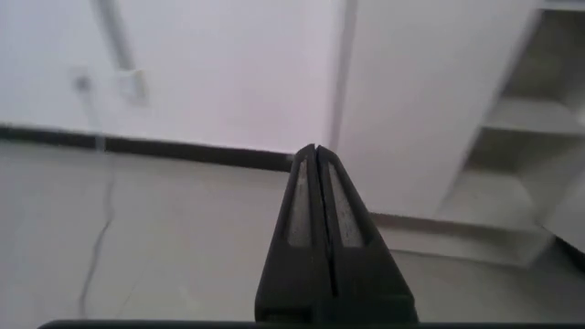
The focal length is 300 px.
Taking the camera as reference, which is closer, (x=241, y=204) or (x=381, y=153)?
(x=381, y=153)

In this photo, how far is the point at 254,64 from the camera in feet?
2.39

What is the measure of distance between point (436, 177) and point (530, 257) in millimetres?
357

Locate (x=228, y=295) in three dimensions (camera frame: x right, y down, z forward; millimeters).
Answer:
(-130, 274, 638)

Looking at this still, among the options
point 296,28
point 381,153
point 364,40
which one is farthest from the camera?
point 296,28

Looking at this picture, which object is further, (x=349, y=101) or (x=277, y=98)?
(x=277, y=98)

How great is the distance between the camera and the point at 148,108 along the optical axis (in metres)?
0.84

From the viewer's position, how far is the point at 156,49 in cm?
74.1

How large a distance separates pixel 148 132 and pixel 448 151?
0.80 m

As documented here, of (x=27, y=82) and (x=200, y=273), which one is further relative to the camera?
(x=27, y=82)

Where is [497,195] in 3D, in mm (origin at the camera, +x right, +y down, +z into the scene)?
(478, 60, 670)

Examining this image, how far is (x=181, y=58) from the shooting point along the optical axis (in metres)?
0.74

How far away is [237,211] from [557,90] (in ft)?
2.57

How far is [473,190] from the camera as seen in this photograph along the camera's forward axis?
0.68 m

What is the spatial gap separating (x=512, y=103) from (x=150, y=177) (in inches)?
36.43

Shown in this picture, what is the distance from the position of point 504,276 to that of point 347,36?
2.180 feet

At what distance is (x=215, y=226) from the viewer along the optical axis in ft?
2.50

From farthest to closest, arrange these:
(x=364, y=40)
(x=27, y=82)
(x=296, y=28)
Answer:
(x=27, y=82) > (x=296, y=28) > (x=364, y=40)

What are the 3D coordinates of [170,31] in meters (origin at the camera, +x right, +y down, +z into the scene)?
(-0.286, -0.331, 0.711)

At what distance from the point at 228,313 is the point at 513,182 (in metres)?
0.72

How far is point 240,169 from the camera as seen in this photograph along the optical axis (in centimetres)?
89.7

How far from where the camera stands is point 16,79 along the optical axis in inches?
33.51

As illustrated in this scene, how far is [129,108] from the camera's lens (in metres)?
0.85
